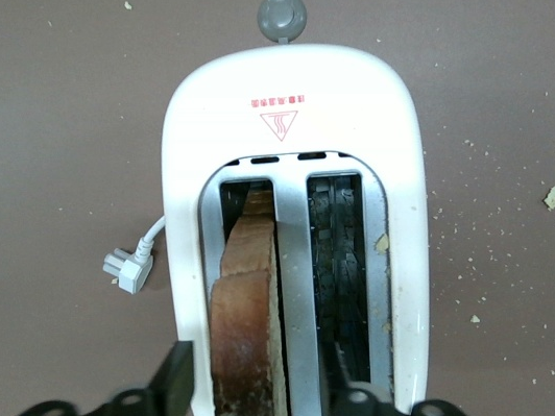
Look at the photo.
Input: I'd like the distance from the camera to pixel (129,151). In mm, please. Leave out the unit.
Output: 355
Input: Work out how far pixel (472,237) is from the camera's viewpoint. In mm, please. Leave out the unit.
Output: 345
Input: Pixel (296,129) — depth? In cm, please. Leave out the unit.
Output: 18.4
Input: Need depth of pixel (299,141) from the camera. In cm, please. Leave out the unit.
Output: 18.6
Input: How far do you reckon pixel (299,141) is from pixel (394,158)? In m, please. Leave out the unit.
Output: 0.044
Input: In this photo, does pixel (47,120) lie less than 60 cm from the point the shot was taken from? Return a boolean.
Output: true
